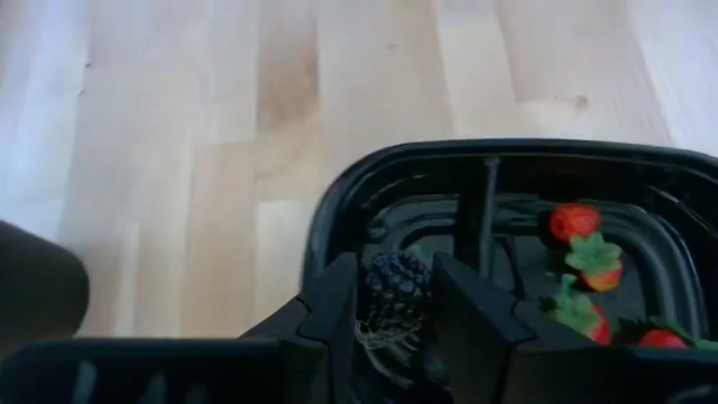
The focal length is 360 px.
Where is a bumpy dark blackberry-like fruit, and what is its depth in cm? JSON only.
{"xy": [395, 275], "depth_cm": 9.8}
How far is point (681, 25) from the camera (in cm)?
25.8
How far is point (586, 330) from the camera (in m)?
0.19
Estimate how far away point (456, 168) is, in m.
0.21
